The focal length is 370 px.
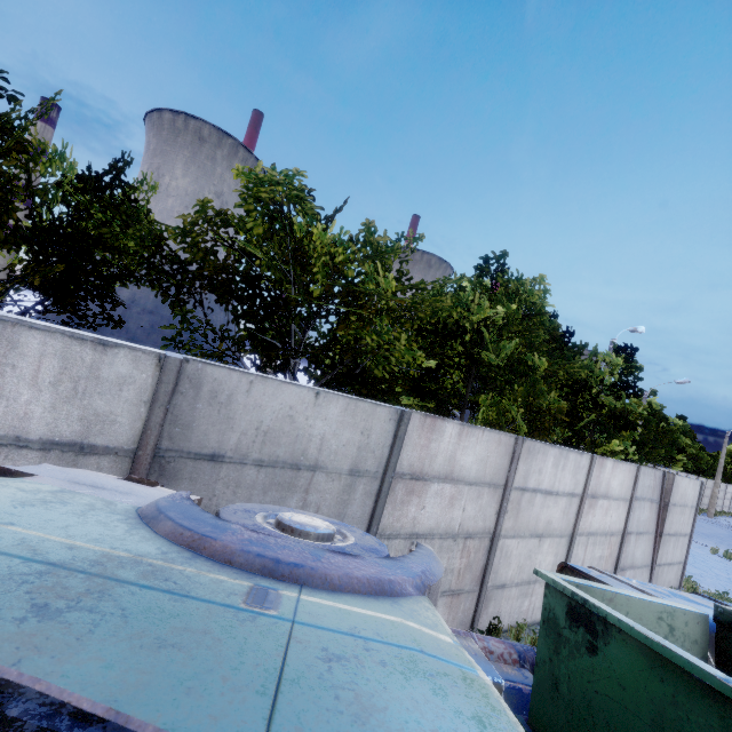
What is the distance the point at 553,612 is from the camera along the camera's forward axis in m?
1.70

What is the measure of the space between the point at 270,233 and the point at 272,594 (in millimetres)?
6548

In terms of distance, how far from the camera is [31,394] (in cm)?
286

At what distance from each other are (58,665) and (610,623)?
67.5 inches

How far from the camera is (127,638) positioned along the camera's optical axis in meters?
0.85

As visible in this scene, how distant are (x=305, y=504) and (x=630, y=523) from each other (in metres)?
10.3

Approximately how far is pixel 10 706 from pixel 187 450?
9.16ft

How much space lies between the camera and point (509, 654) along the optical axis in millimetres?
2309

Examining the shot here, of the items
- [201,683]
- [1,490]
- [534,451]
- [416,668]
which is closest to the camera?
[201,683]

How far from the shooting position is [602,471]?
28.2 ft

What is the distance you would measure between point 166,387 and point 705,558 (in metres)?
25.6

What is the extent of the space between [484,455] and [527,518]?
6.44ft

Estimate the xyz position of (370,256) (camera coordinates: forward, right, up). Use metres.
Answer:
(6.22, 0.07, 1.86)

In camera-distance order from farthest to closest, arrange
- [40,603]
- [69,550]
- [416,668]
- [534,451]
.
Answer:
[534,451]
[69,550]
[416,668]
[40,603]

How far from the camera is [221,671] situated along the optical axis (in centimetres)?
82

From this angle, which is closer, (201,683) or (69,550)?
(201,683)

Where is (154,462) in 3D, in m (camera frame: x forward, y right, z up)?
(3.45, -1.99, -0.91)

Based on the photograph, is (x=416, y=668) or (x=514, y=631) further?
(x=514, y=631)

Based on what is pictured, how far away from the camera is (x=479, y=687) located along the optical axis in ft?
3.47

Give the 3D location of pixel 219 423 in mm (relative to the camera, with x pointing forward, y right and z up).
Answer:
(3703, -1487, -584)

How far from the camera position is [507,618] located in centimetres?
706

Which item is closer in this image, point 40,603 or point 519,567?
point 40,603

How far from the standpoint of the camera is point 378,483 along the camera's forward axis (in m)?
4.90
